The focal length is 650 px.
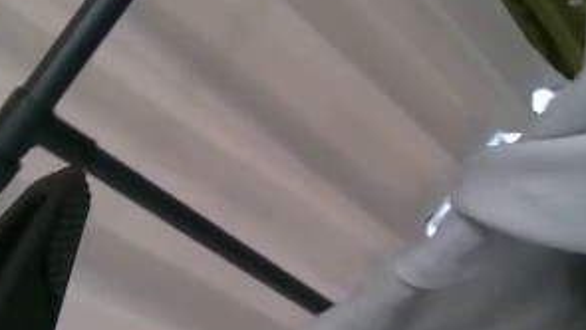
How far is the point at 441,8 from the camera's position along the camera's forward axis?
1317 millimetres

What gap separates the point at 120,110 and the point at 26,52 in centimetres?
17.8

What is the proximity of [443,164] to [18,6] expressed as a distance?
36.68 inches

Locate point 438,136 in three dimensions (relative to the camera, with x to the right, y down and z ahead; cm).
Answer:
(32.2, -6.2, 144.3)

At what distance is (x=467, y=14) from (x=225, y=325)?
2.693 feet

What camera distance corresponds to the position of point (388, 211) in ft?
4.749

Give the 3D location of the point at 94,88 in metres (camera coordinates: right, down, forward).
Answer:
(-0.324, -0.123, 1.055)

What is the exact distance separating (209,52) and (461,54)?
56.0 centimetres

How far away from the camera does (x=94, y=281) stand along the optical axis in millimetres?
1173

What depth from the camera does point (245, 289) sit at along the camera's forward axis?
136.7 cm

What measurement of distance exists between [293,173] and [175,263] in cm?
29.7

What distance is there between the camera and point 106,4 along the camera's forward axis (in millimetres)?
435

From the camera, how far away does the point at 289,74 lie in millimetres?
1221

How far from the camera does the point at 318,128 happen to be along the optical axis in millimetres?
1293

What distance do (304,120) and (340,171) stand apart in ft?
0.490

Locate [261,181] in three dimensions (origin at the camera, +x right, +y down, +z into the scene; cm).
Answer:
(-6.3, 3.6, 128.1)

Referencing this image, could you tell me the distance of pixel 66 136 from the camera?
45.3cm

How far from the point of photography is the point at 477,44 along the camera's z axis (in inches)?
54.41

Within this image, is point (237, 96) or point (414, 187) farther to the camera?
point (414, 187)
